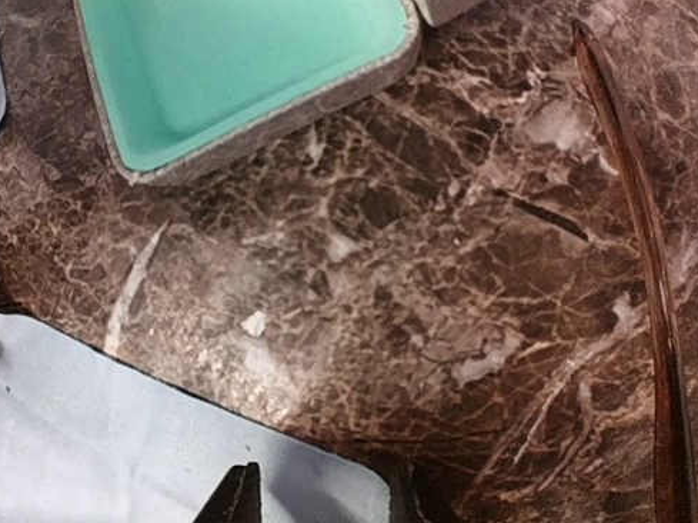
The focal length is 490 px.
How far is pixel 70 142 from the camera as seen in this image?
0.364ft

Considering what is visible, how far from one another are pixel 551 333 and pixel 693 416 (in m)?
0.042

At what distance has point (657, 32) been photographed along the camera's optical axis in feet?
0.282

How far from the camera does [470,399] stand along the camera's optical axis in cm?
9.6

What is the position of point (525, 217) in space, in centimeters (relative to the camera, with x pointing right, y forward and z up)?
(3.5, 9.3, 0.8)

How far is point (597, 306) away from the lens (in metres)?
0.091

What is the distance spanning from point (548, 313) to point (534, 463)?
0.107ft

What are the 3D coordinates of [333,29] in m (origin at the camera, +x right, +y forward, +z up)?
(-0.003, 0.097, 0.049)

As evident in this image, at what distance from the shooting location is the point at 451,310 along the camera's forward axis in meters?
0.096

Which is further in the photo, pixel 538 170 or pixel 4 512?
pixel 4 512

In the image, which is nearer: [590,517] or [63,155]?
[590,517]

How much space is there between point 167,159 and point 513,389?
0.083 meters

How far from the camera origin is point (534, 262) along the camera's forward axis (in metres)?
0.093

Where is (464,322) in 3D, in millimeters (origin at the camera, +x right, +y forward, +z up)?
(23, 96, -12)

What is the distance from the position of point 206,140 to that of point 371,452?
0.236 ft

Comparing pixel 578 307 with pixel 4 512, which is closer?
pixel 578 307

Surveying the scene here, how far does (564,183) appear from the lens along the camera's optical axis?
0.091 m

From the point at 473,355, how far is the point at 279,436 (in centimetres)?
4.5

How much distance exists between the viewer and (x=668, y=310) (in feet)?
0.288

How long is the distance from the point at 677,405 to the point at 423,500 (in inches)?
2.34

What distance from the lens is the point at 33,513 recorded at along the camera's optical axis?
0.384 ft
